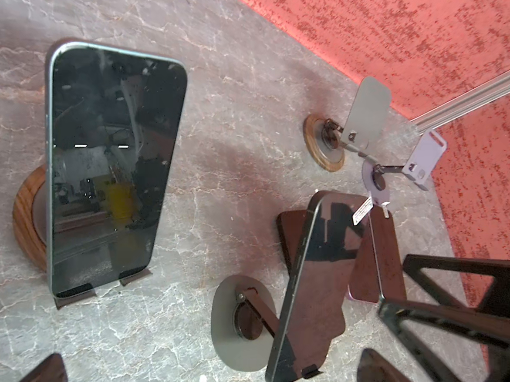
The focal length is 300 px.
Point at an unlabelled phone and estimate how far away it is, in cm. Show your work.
Pixel: (109, 167)
Edges: (77, 298), (120, 47)
Apparent span = sqrt((120 - 77)^2 + (298 - 47)^2) = 255 px
Real span ≈ 15.0 cm
Distance from the camera = focal length * real span / apparent span = 300 * 15.0 / 255 = 17.6 cm
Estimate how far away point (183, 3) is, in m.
0.390
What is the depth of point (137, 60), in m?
0.141
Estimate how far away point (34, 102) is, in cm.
24.4
